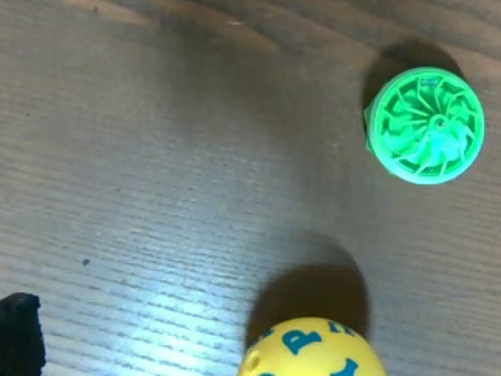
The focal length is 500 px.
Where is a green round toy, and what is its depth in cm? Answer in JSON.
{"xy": [429, 124], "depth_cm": 22.0}
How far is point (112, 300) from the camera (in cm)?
24.0
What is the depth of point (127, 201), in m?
0.24
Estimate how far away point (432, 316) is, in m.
0.25
